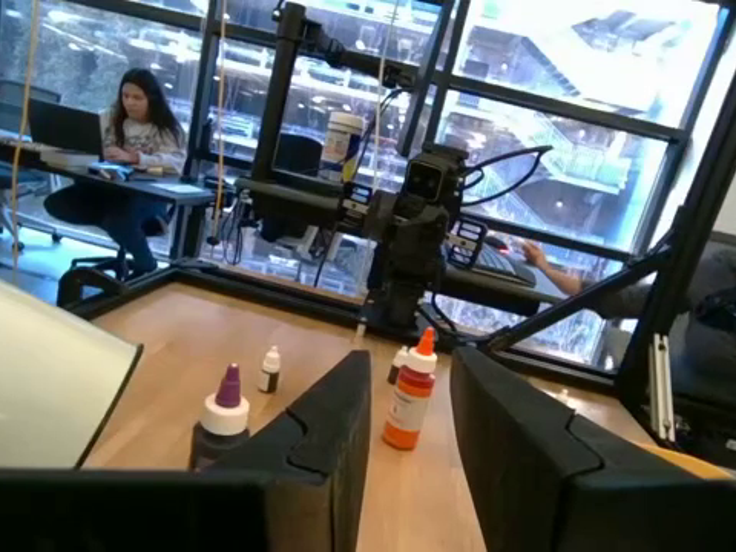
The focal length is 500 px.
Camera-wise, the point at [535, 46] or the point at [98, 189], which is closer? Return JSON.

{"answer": "point at [98, 189]"}

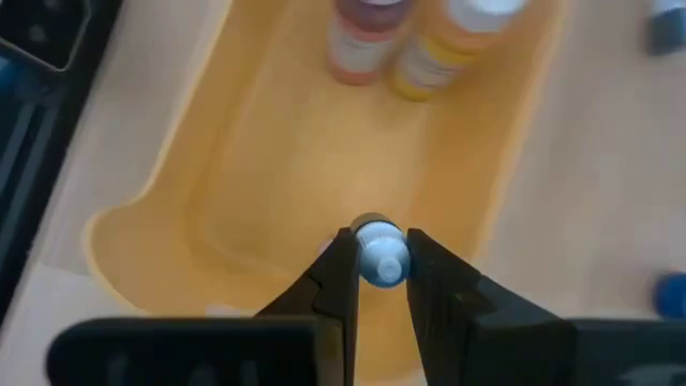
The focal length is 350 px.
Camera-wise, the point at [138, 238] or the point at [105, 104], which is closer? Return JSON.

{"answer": "point at [138, 238]"}

